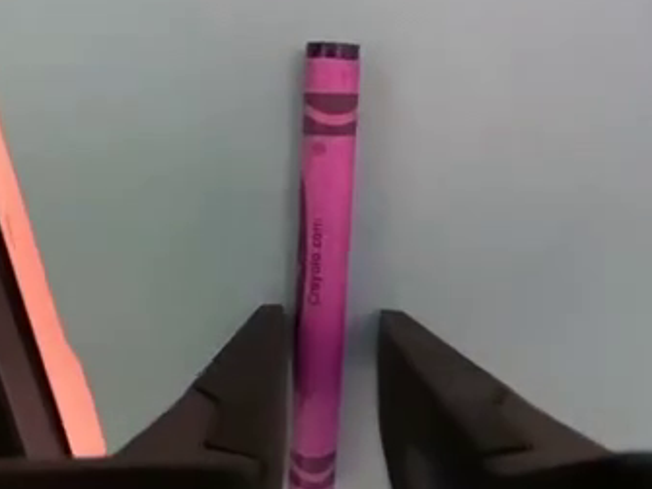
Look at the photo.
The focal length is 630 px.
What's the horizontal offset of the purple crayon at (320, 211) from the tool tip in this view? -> Close to 0.3 cm left.
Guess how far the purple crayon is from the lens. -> Approximately 9.6 cm.
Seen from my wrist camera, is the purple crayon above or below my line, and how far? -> A correction of 2.5 cm up.
